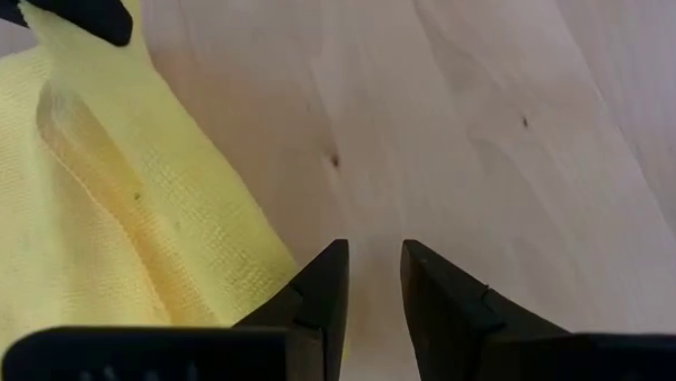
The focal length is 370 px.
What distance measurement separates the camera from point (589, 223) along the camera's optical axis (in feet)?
0.394

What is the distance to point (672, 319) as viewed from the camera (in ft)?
0.364

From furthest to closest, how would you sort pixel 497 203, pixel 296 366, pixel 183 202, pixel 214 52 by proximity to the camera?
pixel 214 52 > pixel 497 203 > pixel 183 202 > pixel 296 366

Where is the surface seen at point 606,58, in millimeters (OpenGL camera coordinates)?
(95, 47, -127)

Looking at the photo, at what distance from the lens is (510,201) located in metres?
0.126

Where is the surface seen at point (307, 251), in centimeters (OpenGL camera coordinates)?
(-1.2, -2.3, -13.8)

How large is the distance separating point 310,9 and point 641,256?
0.152m

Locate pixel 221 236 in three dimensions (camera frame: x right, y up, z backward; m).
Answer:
(-0.033, -0.013, -0.104)

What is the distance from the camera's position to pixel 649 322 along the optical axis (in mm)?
112

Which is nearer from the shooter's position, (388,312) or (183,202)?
(183,202)

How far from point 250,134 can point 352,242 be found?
61 millimetres

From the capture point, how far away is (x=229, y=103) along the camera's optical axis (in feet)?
0.507

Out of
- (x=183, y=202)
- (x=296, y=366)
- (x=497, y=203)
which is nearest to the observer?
(x=296, y=366)

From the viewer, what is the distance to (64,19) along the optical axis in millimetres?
103

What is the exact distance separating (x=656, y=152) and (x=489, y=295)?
0.099m

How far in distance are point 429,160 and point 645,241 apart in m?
0.074

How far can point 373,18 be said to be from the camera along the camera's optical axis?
14.7 cm

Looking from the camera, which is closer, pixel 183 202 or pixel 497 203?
pixel 183 202

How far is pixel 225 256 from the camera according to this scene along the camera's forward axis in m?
0.104

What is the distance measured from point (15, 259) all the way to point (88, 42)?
0.307ft

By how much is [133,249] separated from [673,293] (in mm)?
176

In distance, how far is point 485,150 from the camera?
0.130 m
